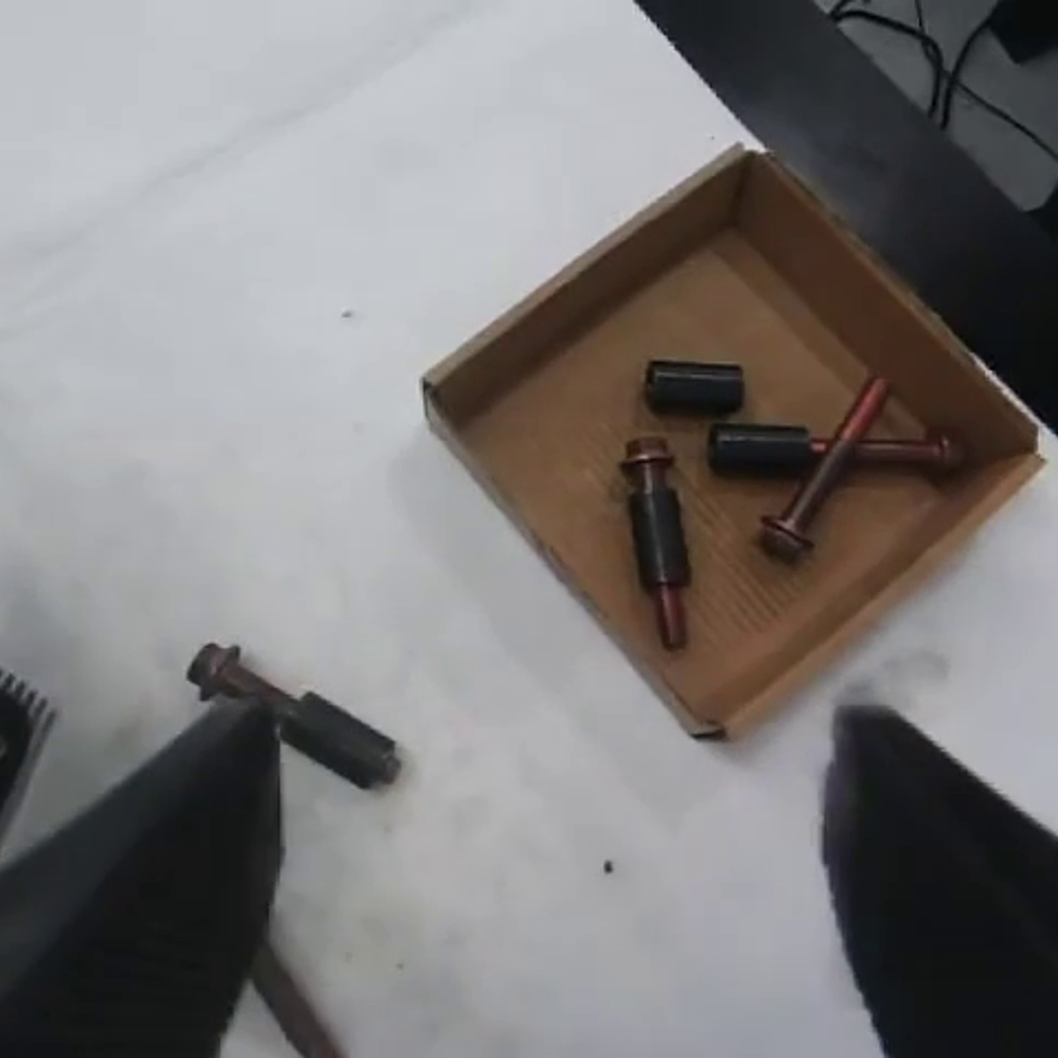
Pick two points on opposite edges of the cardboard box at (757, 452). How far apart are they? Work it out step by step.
True size ≈ 16.0 cm
Edge pixels: (589, 252), (888, 609)
Size in pixels = √((888 - 589)² + (609 - 252)²) = 466 px
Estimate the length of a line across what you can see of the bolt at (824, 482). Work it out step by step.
True size ≈ 7.4 cm
Edge pixels: (770, 555), (888, 398)
Size in pixels = √((888 - 770)² + (555 - 398)²) = 196 px
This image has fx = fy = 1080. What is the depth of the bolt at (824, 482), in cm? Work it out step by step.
Distance = focal length × true size / size in pixels = 1080 × 7.4 / 196 = 40.8 cm
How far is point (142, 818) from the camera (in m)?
0.089
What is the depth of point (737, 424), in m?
0.398
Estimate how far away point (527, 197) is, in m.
0.431
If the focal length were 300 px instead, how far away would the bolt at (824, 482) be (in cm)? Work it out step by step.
Distance = focal length × true size / size in pixels = 300 × 7.4 / 196 = 11.3 cm
